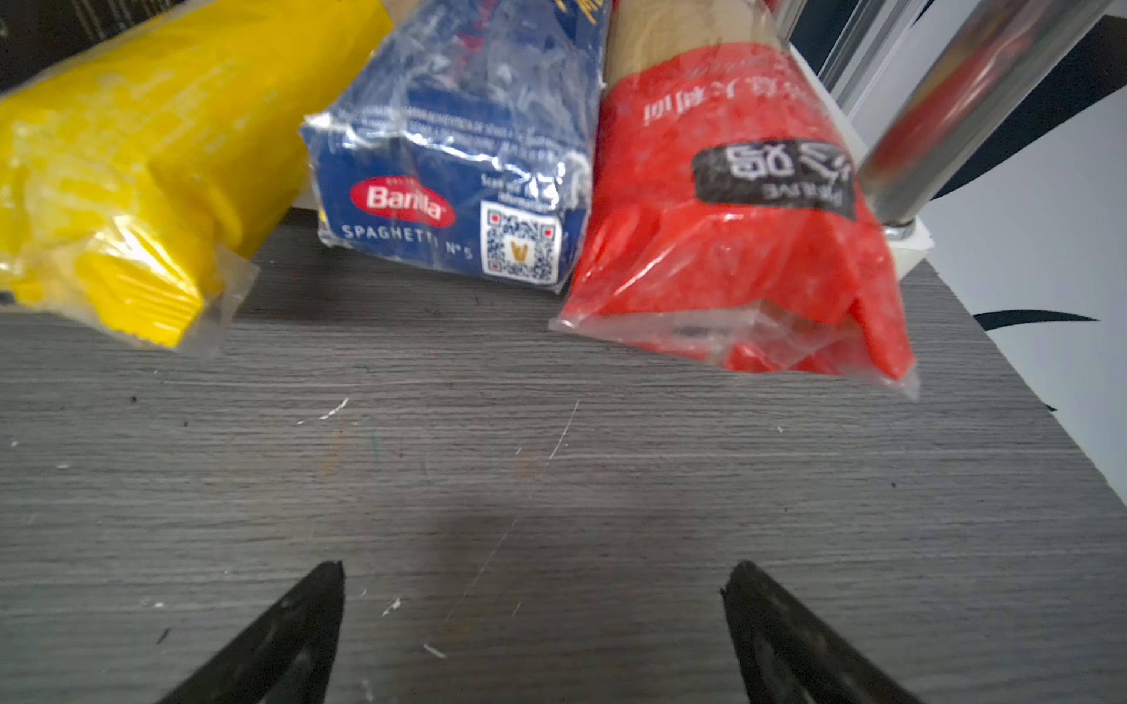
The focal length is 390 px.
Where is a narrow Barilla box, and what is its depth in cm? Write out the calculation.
Pixel: (465, 154)
Edges: (309, 118), (595, 147)
Size in the image = √((595 - 309)² + (147 - 118)²) = 287 px
Real size ≈ 6.3 cm
Distance = focal length · real size / size in the image = 390 · 6.3 / 287 = 8.6 cm
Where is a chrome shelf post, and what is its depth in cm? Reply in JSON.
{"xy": [952, 110], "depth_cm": 11.7}
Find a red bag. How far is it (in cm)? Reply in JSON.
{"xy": [732, 212], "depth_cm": 7.9}
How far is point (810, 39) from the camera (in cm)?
36.5
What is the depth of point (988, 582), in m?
0.143
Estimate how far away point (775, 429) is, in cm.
17.0
